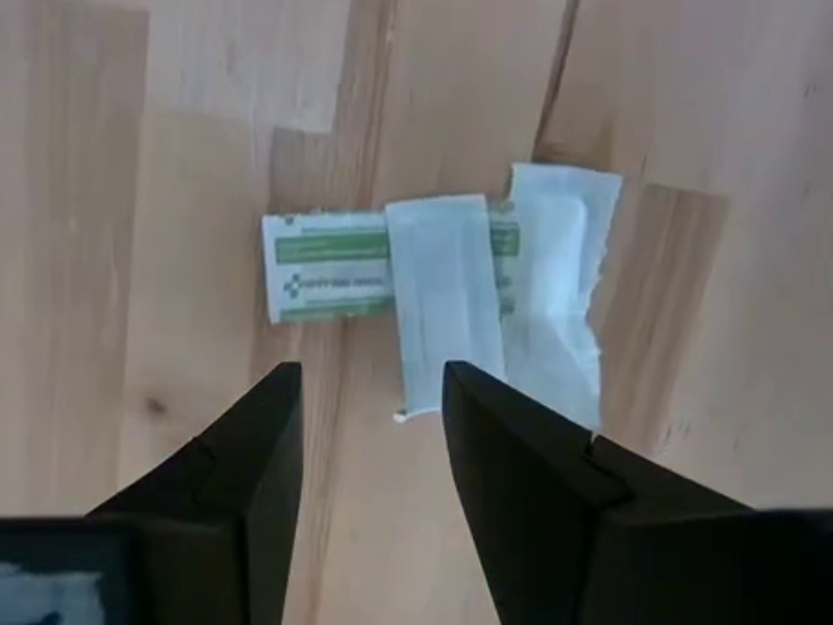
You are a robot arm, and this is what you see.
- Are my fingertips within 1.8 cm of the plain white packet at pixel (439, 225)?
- No
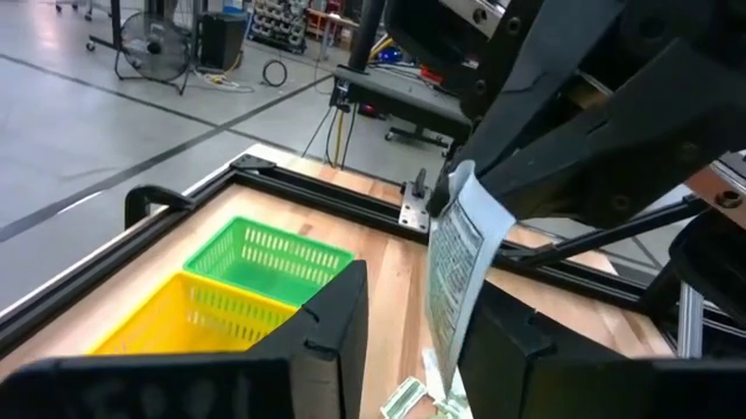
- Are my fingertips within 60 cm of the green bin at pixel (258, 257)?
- Yes
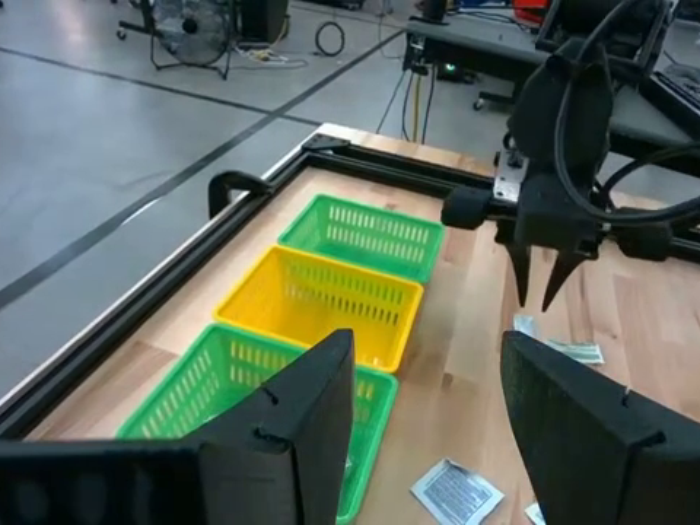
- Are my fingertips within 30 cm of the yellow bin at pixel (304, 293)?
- No
